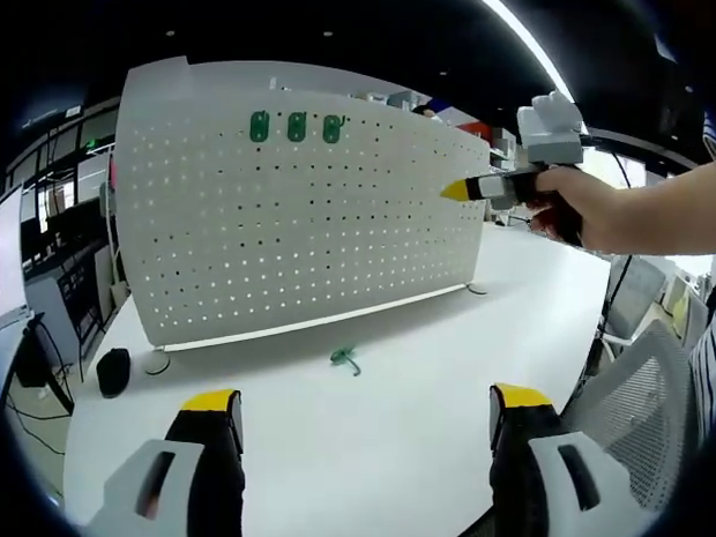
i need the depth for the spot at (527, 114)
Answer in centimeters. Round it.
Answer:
Approx. 16 cm
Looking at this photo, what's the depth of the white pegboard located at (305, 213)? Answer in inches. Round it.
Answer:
Approx. 13 in
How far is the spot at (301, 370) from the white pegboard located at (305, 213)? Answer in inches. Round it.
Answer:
Approx. 9 in
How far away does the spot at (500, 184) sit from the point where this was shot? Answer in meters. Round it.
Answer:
Approx. 0.21 m
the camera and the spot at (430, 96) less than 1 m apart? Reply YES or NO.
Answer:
NO
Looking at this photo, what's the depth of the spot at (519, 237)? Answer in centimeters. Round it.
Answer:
Approx. 138 cm
